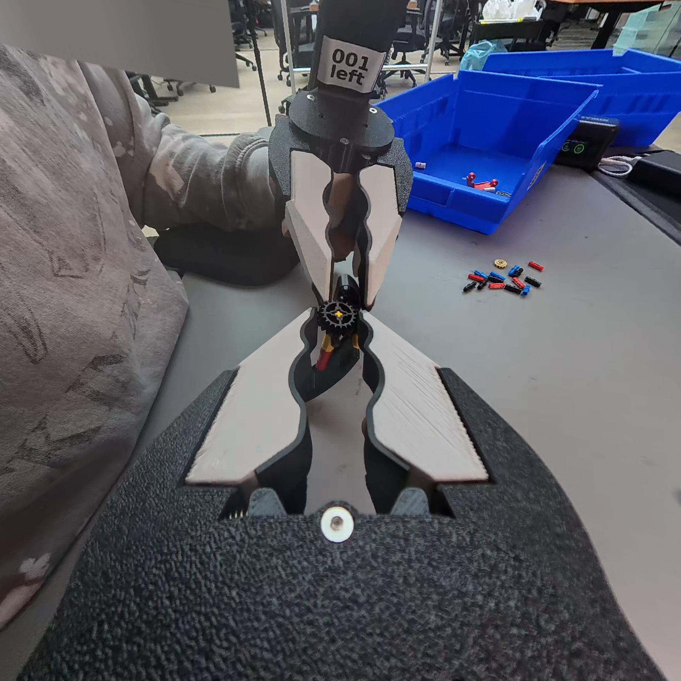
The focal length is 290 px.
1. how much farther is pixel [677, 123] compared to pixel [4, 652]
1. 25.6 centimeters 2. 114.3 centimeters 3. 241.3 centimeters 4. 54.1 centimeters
3.
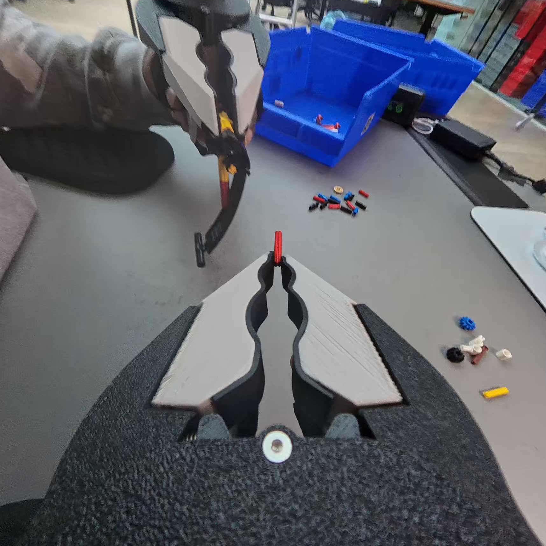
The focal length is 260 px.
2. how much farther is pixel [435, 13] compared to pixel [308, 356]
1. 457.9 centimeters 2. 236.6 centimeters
2.
